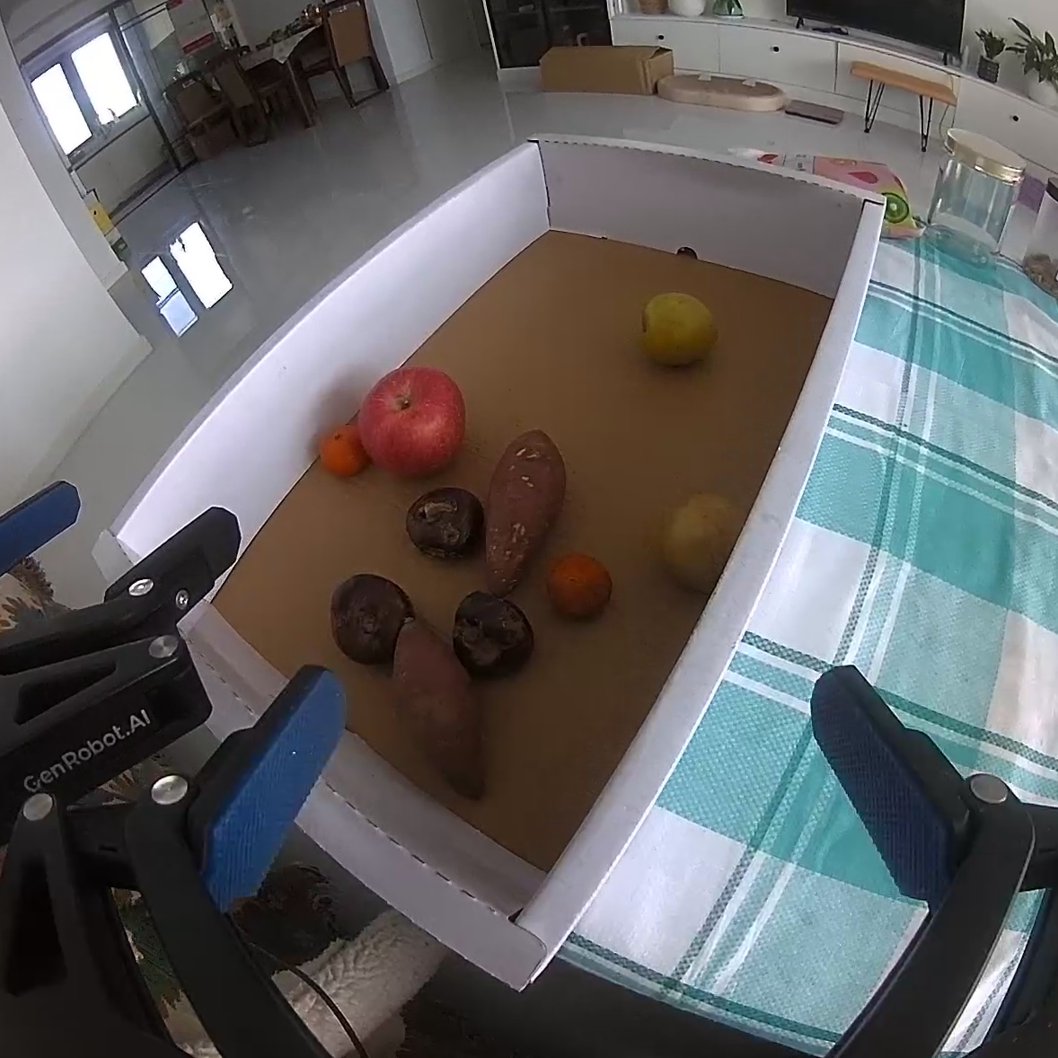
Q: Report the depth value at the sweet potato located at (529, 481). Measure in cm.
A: Depth: 28.8 cm.
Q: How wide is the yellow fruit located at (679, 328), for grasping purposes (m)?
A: I'd estimate 0.048 m.
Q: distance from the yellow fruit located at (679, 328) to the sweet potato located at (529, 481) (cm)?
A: Close to 14.5 cm.
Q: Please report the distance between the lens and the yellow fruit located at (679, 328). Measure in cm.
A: Roughly 33.8 cm.
